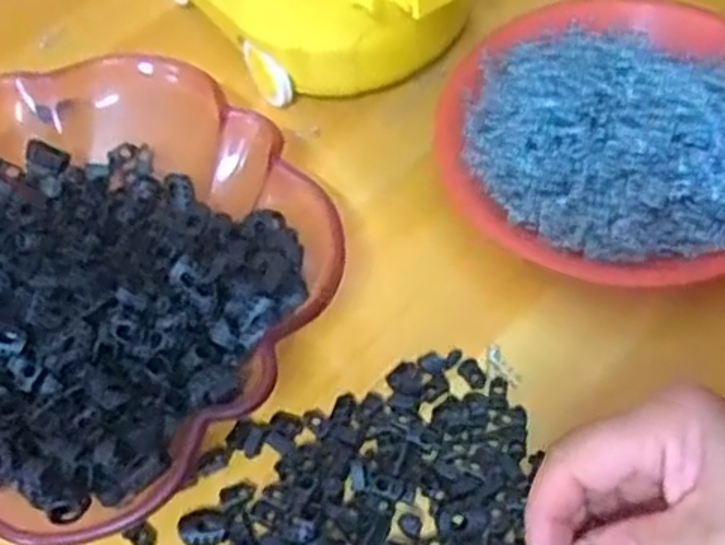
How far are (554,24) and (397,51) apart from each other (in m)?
0.096

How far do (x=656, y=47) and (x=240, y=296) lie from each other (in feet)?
0.888

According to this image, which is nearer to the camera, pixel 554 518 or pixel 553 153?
pixel 554 518

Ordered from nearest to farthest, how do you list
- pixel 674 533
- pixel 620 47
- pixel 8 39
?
pixel 674 533
pixel 620 47
pixel 8 39

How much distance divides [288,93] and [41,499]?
0.880ft

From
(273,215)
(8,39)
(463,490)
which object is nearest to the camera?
(463,490)

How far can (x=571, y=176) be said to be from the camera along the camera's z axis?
46.5cm

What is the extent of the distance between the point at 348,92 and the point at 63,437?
25.1 cm

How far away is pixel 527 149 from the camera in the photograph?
0.474 m

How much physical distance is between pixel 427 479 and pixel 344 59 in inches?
9.22

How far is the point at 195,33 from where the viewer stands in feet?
1.908

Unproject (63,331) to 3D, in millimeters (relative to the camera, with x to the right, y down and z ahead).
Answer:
(-137, 28, 422)

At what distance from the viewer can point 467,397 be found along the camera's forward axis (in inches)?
16.42

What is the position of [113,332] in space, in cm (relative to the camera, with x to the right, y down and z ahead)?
(-11.2, 2.8, 41.1)

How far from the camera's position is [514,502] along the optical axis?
0.385 metres

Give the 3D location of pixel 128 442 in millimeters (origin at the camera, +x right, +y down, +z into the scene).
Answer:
(-99, 72, 380)

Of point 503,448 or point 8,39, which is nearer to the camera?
point 503,448

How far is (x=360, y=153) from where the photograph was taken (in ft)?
1.703

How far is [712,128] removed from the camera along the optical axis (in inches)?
18.01

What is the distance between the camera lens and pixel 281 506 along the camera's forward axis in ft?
1.293

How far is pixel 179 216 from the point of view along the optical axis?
1.567ft

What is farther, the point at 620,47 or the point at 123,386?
the point at 620,47

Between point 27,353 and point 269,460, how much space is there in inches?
4.88
